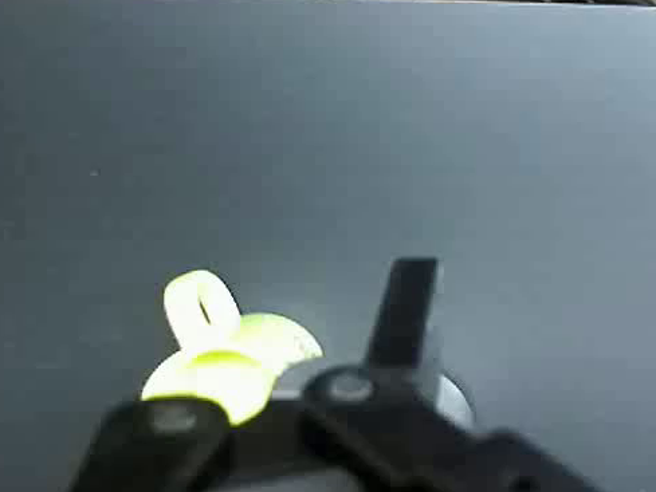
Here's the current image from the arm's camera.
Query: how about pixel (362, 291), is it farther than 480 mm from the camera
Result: Yes.
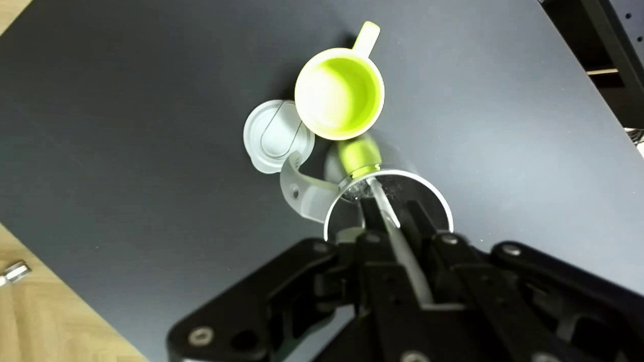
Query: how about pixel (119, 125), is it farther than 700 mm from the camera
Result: No.
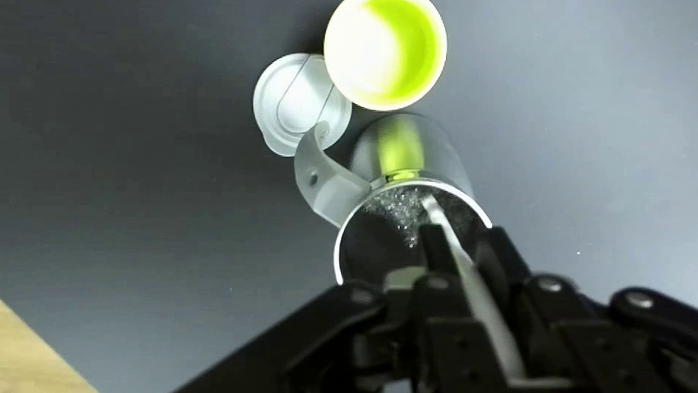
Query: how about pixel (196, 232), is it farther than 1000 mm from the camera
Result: No.
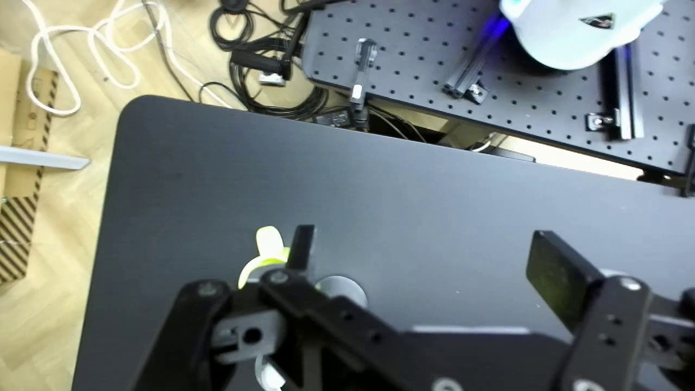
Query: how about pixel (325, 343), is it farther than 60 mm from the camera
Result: Yes.
